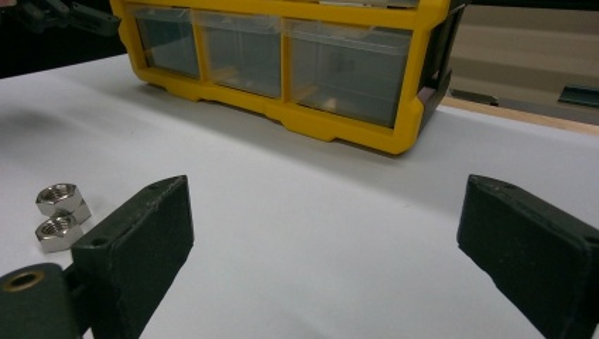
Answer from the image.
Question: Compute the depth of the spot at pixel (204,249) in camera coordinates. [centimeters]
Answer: Roughly 18.9 cm

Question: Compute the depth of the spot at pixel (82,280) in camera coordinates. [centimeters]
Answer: Roughly 5.9 cm

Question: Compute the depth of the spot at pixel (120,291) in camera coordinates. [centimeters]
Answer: Roughly 6.1 cm

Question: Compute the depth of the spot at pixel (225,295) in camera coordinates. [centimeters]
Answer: Roughly 16.2 cm

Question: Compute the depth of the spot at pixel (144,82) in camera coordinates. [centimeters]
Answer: Roughly 44.8 cm

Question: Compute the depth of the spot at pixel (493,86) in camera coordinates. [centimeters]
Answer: Roughly 117.0 cm

